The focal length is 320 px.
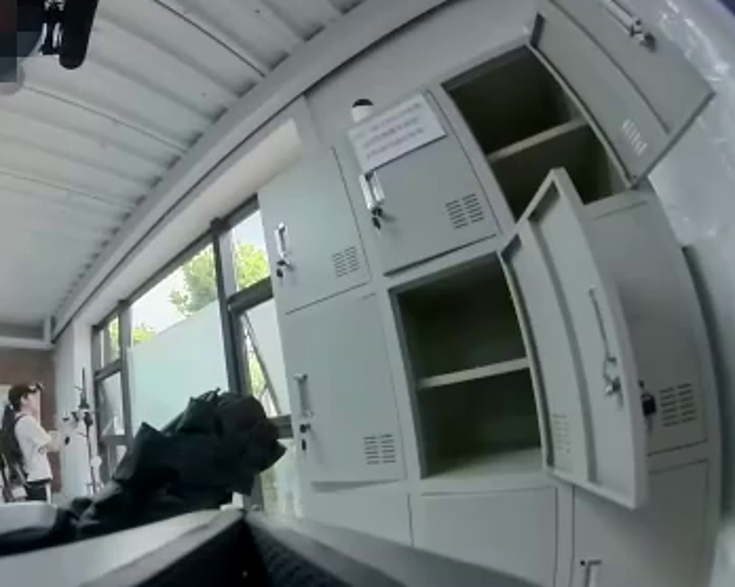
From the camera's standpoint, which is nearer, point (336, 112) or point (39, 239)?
point (336, 112)

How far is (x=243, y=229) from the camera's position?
85.40 inches

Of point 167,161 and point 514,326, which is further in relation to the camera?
point 167,161

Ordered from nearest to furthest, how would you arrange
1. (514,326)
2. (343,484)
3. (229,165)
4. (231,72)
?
(343,484), (514,326), (231,72), (229,165)

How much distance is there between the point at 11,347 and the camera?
2348 millimetres

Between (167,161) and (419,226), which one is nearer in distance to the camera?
(419,226)

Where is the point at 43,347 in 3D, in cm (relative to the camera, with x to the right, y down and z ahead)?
(-406.1, 51.5, 268.1)

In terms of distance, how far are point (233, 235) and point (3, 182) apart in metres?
1.75

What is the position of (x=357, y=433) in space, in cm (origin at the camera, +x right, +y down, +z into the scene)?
(-1.0, 31.7, 69.4)

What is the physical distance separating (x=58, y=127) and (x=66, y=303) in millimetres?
2468

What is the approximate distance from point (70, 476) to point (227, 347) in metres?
3.04

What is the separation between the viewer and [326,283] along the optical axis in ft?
2.73

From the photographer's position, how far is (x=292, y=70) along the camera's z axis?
62.74 inches

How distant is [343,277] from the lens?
816 millimetres

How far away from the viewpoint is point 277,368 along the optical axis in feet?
6.00

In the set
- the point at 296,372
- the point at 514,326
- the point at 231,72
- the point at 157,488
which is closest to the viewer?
the point at 157,488

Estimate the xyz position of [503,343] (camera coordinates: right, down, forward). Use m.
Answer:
(0.423, 0.140, 1.004)

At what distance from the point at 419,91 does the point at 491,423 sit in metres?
0.94

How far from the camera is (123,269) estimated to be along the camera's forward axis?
90.96 inches

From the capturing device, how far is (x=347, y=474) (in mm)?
674

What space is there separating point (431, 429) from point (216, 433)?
652mm

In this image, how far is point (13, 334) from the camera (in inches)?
93.62

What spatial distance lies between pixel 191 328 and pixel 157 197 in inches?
41.14
